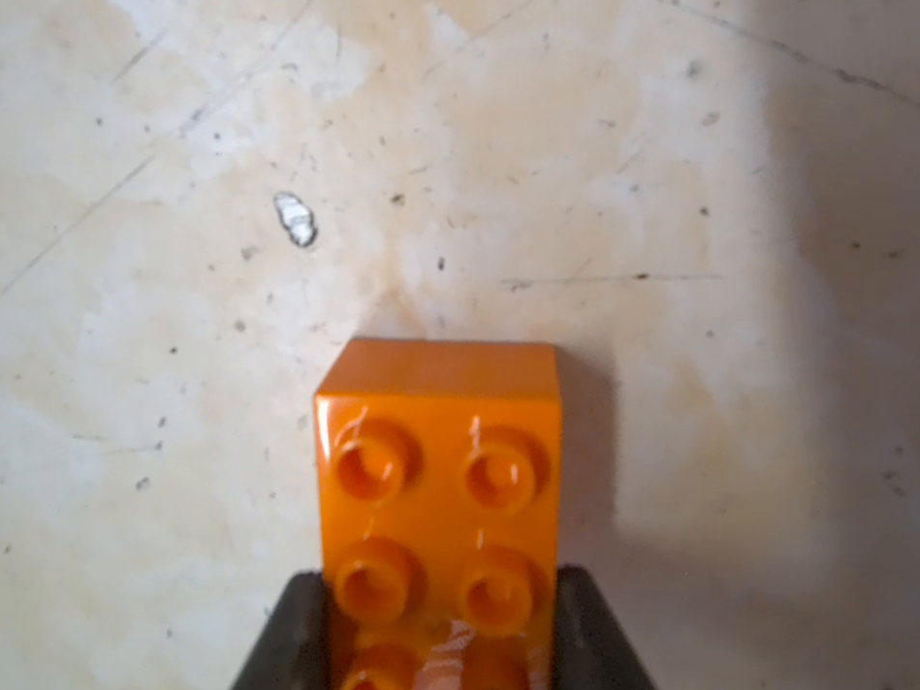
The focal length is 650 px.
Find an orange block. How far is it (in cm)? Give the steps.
Pixel: (435, 416)
Edge pixels: (321, 536), (555, 543)
Apparent size = √((555 − 321)² + (543 − 536)²) = 234 px
Physical size ≈ 3.0 cm
Depth = focal length × physical size ÷ apparent size = 650 × 3.0 ÷ 234 = 8.3 cm
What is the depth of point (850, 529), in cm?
10.0
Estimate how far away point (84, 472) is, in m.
0.116
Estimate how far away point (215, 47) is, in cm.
9.7
